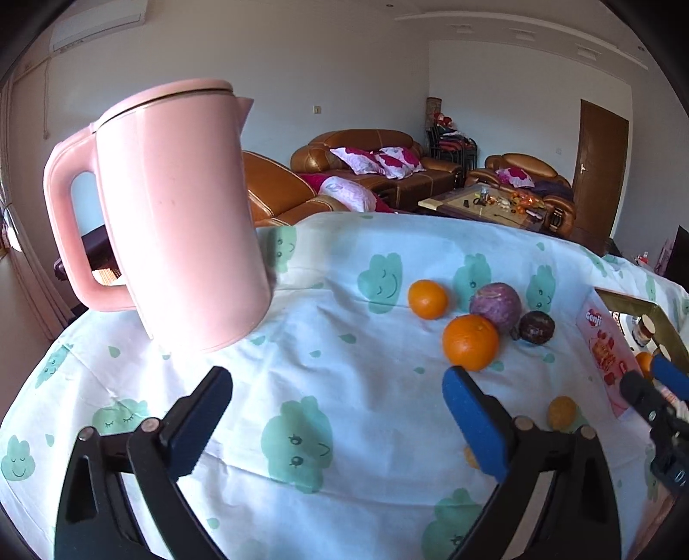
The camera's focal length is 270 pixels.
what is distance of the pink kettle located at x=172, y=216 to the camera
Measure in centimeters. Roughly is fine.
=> 15 centimeters
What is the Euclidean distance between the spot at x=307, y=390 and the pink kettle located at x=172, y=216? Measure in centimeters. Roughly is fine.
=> 15 centimeters
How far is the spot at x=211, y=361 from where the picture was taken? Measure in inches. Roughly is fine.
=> 8 inches
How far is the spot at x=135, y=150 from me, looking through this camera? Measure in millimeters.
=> 109 millimeters
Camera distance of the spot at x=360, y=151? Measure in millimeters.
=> 2183 millimeters
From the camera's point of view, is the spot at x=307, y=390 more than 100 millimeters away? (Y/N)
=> Y
